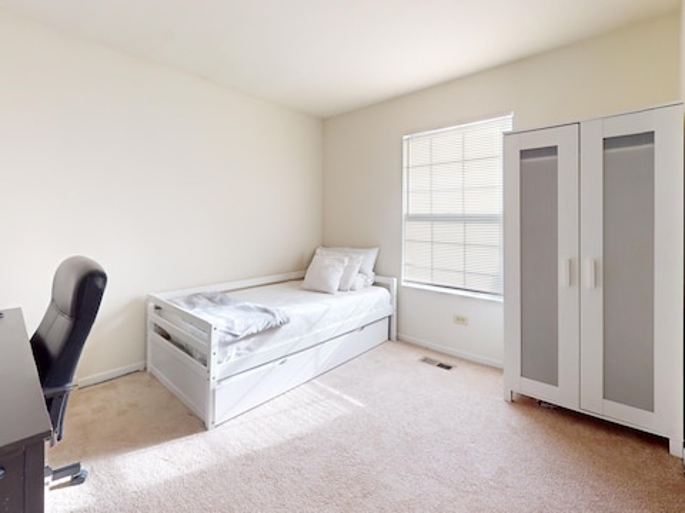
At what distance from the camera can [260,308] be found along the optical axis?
258 centimetres

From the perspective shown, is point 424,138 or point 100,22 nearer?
point 100,22

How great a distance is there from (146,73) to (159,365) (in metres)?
2.34

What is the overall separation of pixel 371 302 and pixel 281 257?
3.94ft

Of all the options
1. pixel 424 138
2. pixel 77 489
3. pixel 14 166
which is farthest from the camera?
pixel 424 138

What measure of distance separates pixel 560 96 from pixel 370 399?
2.67 metres

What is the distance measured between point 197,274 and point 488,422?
2.59m

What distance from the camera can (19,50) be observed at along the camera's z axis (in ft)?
7.15

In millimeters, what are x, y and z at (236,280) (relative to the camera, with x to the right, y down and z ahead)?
(-1088, 239, 3530)

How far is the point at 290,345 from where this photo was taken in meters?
2.57

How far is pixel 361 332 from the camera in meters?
3.36

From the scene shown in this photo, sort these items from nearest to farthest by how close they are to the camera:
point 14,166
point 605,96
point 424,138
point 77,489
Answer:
1. point 77,489
2. point 14,166
3. point 605,96
4. point 424,138

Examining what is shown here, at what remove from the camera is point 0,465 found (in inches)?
25.8

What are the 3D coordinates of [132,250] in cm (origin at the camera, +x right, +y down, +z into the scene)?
(-171, -5, 277)

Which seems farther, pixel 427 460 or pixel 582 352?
pixel 582 352

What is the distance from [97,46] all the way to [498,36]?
2919mm

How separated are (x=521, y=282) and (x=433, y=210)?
4.34ft

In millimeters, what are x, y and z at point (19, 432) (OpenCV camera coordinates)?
(-674, 367, 695)

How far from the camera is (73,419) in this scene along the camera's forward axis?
208 cm

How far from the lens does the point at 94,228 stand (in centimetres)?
256

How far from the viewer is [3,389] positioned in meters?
0.88

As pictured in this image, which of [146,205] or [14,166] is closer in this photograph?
[14,166]

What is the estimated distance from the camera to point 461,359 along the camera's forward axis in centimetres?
332
